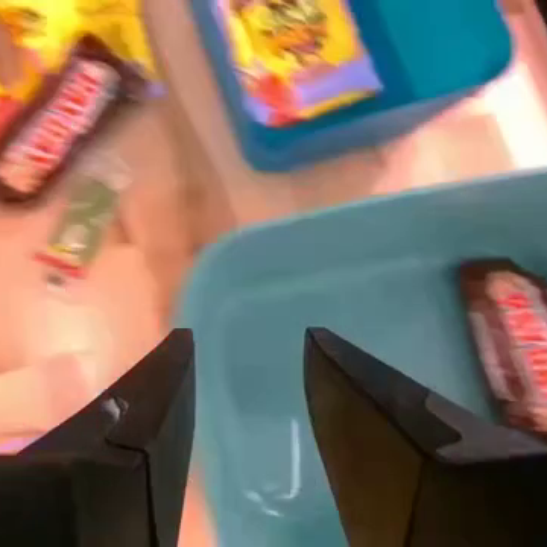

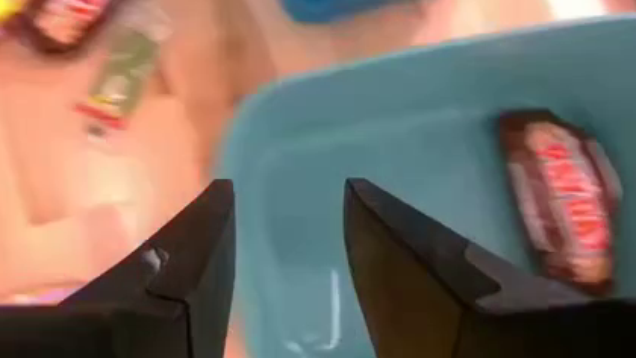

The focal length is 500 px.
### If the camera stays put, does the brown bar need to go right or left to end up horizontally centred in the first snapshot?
left

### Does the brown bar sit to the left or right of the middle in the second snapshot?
right

